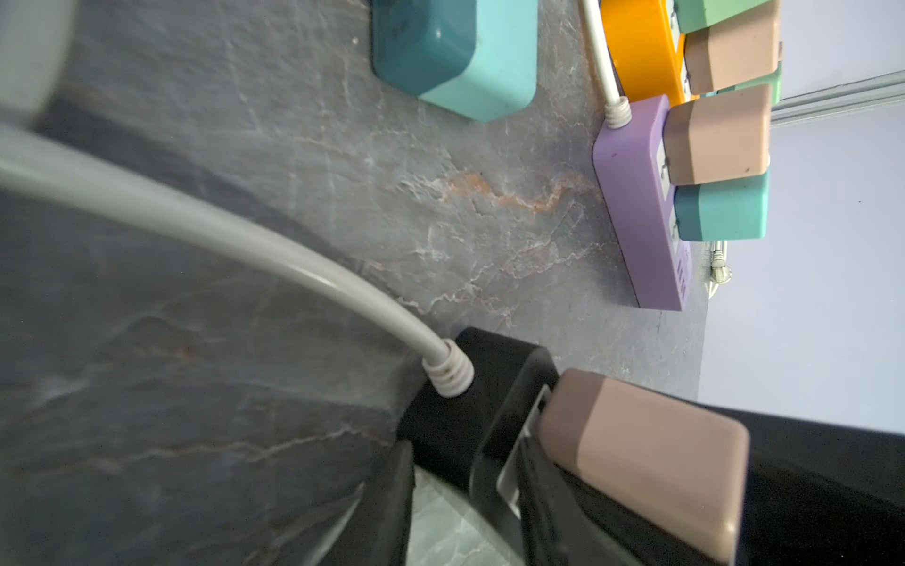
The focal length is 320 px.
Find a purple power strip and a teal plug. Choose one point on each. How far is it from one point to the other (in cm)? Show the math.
Purple power strip: at (629, 154), depth ≈ 17.9 cm
Teal plug: at (454, 50), depth ≈ 7.6 cm
Difference in the image plane ≈ 9.8 cm
Depth difference = 17.9 − 7.6 = 10.3 cm
Straight-line distance = √(difference in the image plane² + depth difference²) = √(9.8² + 10.3²) = 14.2 cm
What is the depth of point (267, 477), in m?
0.08
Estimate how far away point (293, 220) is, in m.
0.08
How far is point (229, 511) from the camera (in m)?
0.07
